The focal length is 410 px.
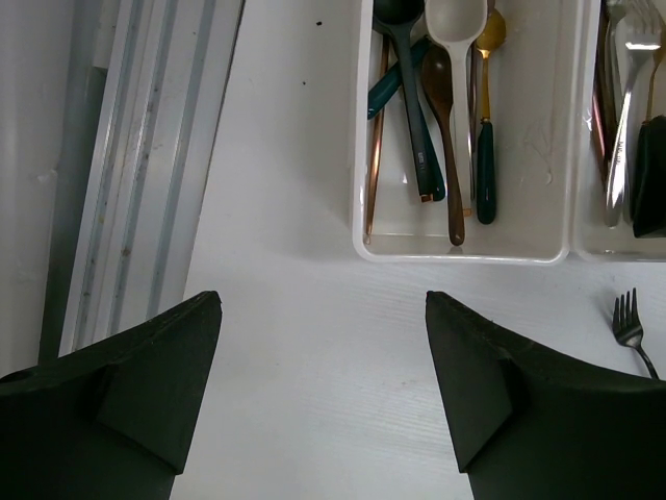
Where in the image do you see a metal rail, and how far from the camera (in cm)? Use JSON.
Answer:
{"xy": [156, 156], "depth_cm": 34.2}

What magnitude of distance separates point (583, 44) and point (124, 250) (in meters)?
0.372

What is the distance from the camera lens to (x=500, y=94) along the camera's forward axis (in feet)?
1.039

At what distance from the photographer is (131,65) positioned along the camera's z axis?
0.342m

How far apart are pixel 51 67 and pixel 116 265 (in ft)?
0.601

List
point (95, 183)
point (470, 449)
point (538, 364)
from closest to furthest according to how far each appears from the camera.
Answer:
point (538, 364) < point (470, 449) < point (95, 183)

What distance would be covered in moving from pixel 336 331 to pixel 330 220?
0.094m

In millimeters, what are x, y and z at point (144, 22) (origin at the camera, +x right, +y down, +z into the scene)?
(-162, -196, 339)

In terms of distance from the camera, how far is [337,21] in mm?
327

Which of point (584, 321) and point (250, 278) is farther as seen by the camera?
point (584, 321)

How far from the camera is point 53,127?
0.362 m

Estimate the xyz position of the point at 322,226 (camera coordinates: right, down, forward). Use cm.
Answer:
(-1.2, -2.4, 33.9)

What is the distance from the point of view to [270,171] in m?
0.333

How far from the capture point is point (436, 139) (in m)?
0.335

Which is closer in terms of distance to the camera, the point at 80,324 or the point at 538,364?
the point at 538,364

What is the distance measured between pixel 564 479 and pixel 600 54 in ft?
1.278

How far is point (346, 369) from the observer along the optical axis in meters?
0.350

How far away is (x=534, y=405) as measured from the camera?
0.067 m
